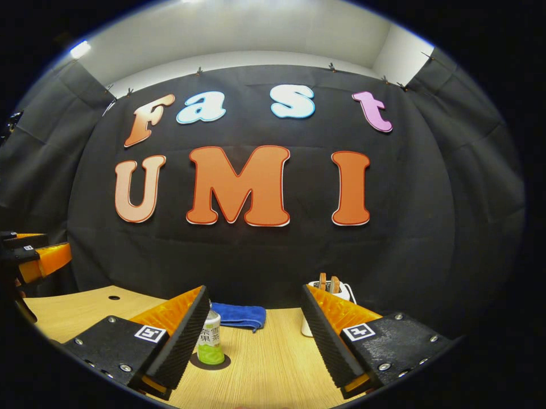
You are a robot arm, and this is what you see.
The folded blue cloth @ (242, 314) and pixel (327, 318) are 50 cm apart.
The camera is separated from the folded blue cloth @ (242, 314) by 47 cm.
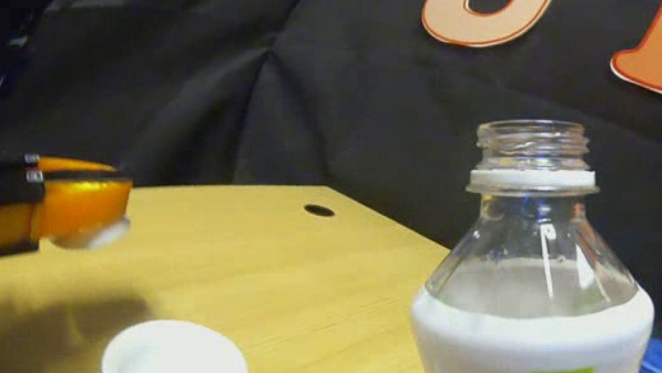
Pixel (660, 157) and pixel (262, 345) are 51 cm apart.
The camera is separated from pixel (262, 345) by 34 cm.
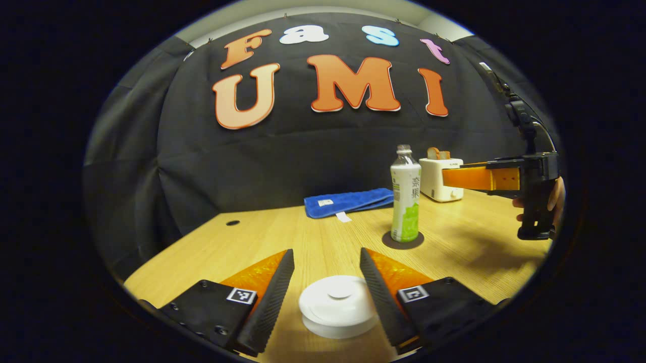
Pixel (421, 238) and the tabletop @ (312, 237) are 26 cm apart.
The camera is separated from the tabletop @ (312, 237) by 40 cm.
